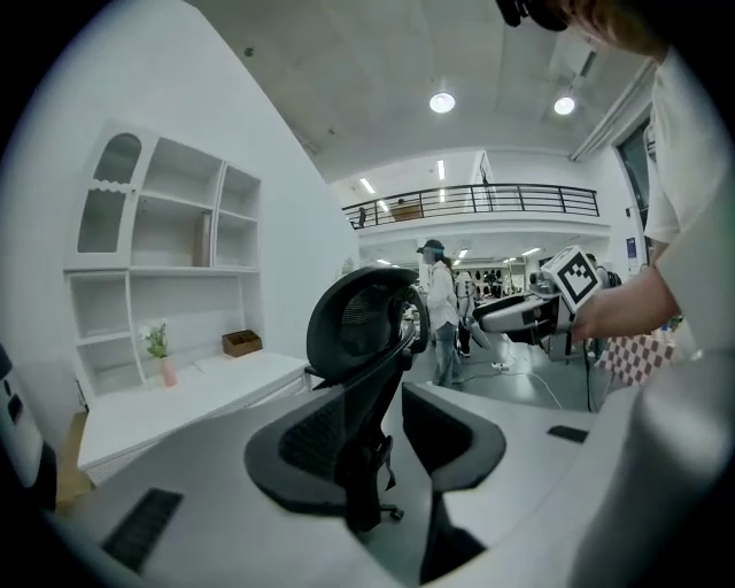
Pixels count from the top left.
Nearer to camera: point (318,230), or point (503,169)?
point (318,230)
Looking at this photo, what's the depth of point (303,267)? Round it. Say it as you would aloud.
one hundred fifty-five centimetres
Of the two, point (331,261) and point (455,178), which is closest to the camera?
point (331,261)
